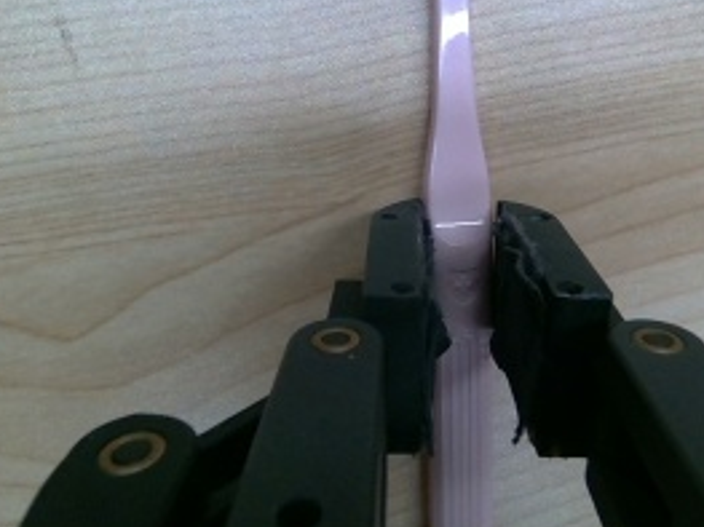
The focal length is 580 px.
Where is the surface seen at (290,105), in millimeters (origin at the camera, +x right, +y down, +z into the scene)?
(-10, -27, 101)

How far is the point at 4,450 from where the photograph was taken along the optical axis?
0.369 feet

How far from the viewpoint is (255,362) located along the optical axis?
0.110m

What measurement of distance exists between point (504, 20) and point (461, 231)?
0.039 meters

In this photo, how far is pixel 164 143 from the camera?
102 mm

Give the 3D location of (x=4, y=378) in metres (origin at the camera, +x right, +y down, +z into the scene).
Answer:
(-0.062, 0.021, 0.110)

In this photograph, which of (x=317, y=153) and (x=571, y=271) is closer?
(x=571, y=271)

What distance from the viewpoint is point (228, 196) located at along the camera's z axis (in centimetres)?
10.4

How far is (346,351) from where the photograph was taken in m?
0.067

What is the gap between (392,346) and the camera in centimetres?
7.4

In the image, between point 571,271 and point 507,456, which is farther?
point 507,456

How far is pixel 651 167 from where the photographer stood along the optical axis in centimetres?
10.5

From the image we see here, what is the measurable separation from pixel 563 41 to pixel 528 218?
0.118 ft

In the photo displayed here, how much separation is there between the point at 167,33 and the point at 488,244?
0.210ft

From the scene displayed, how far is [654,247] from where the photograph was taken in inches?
4.26

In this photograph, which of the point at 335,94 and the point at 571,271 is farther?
the point at 335,94

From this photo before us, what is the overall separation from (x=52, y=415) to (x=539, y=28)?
0.370 feet

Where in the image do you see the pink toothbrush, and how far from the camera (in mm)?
(459,175), 97 mm
